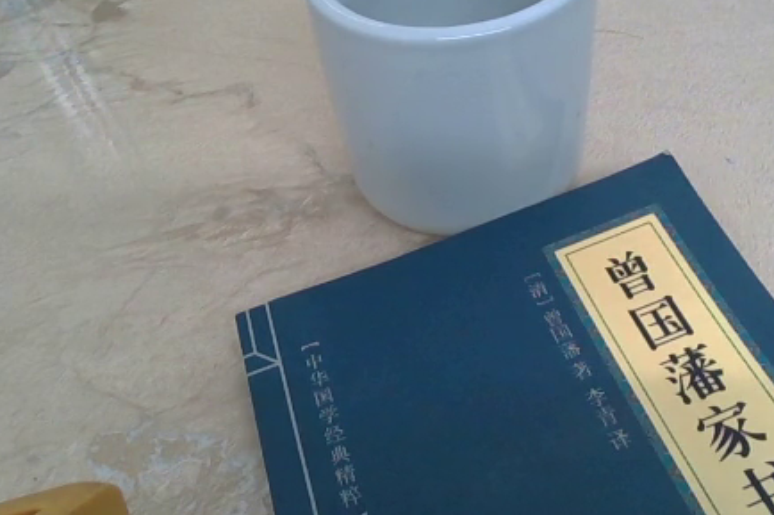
Compared with the pale grey cup, does the dark navy book have more room between it and the photo's bottom edge?
No
Turn the image a quarter turn counterclockwise. Which of the dark navy book or the pale grey cup would then be further right?
The dark navy book
To turn away from the dark navy book, should the wrist camera pan right or left?
Left
